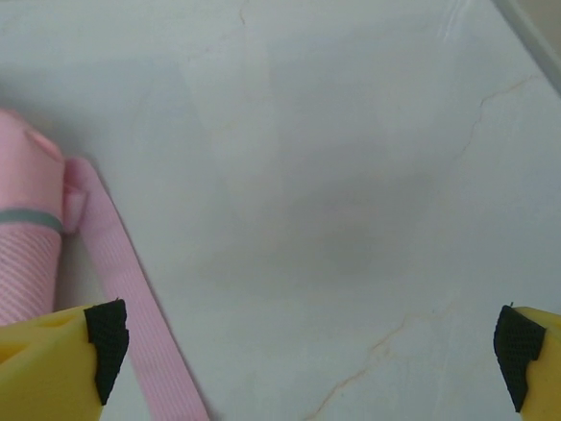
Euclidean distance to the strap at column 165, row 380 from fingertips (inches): 6.1
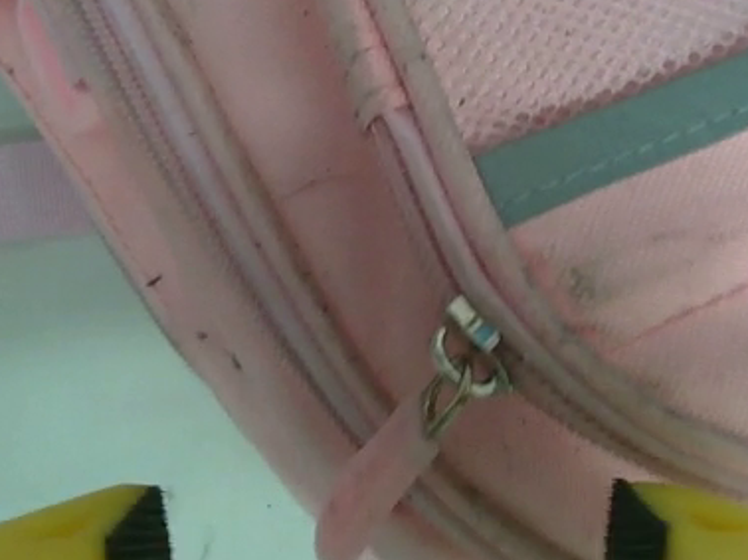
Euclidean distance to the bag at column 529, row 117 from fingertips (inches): 2.1
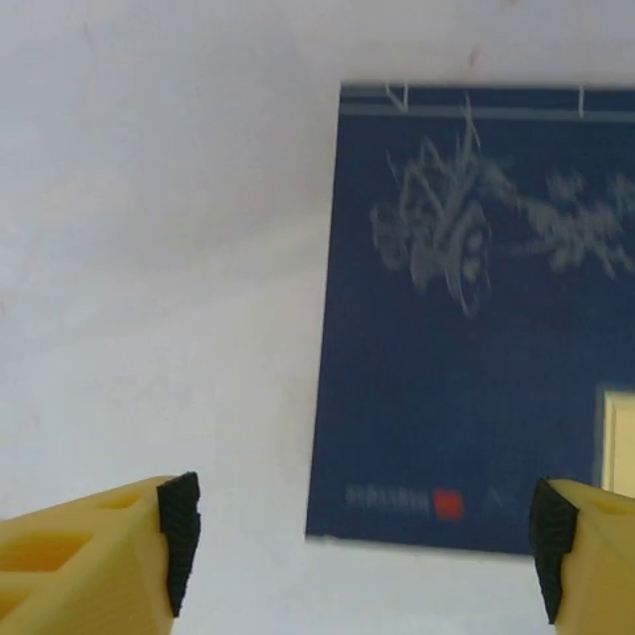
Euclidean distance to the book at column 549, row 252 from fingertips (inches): 3.6
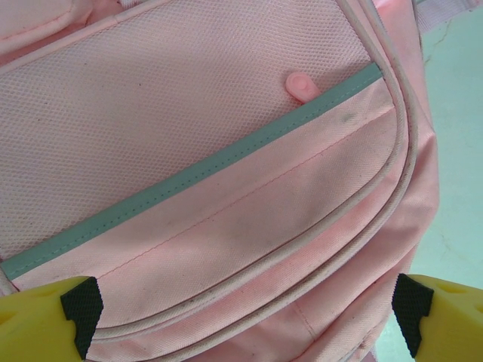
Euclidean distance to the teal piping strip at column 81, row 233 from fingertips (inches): 3.5
